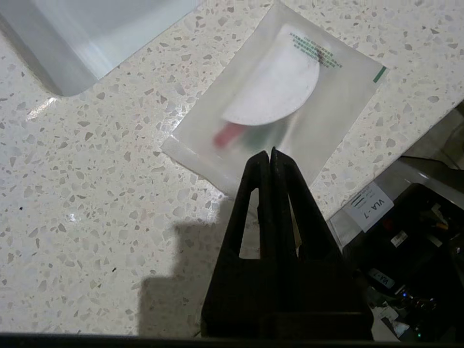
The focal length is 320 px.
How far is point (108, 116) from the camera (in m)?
0.16
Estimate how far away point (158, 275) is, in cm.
14.5
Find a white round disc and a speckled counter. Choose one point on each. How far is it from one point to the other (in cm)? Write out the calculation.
White round disc: pixel (282, 92), depth ≈ 15.9 cm
Speckled counter: pixel (54, 202), depth ≈ 15.1 cm
Difference in the image plane ≈ 12.4 cm
Depth difference = 15.9 - 15.1 = 0.8 cm
Total distance = sqrt(difference in the image plane^2 + depth difference^2) = sqrt(12.4^2 + 0.8^2) = 12.4 cm
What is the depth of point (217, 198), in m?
0.15
